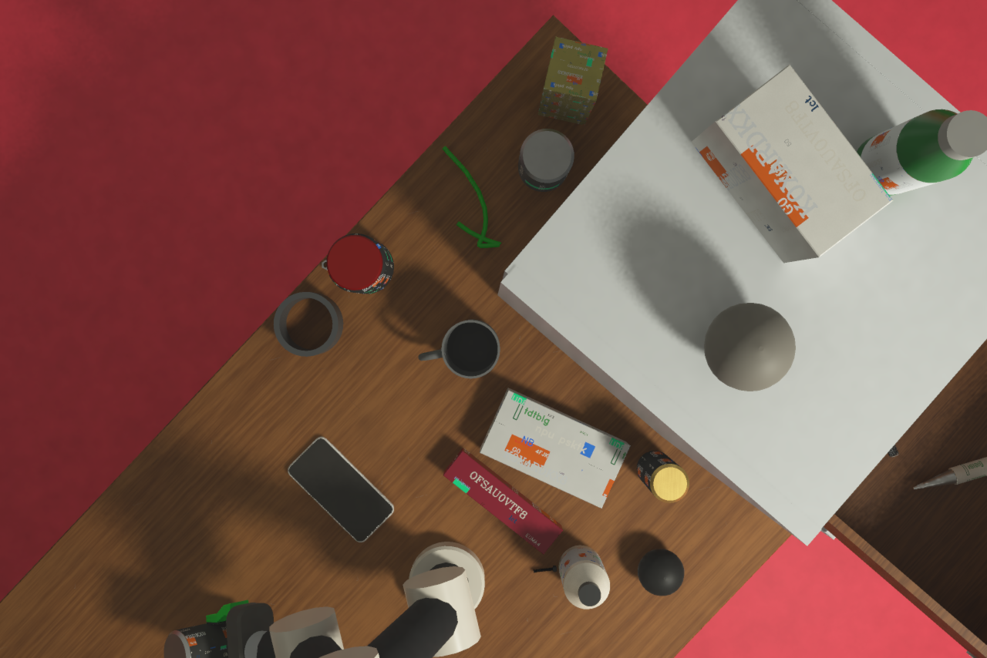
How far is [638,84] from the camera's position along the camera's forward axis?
2075 millimetres

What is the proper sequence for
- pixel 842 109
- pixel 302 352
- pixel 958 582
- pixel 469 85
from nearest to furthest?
pixel 842 109 → pixel 958 582 → pixel 302 352 → pixel 469 85

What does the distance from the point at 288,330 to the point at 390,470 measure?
0.838 ft

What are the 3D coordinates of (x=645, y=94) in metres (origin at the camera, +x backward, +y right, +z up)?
(-2.075, 0.318, 0.491)

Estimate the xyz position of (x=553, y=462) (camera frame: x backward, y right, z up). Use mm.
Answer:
(-1422, 86, -191)

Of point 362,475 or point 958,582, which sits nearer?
point 958,582

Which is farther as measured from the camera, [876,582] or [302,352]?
[876,582]

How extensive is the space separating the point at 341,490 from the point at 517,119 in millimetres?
603

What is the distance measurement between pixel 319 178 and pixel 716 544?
1121 mm

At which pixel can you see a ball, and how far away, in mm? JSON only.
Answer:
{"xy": [749, 347], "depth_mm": 714}

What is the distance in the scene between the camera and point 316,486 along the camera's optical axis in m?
1.459

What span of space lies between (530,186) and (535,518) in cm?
48.0

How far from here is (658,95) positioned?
77.6 centimetres

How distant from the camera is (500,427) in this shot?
1.421 metres

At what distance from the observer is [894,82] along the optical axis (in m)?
0.776

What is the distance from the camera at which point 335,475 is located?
1.459 meters

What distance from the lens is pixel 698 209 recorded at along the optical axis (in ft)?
2.553

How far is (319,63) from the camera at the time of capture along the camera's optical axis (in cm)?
207.4
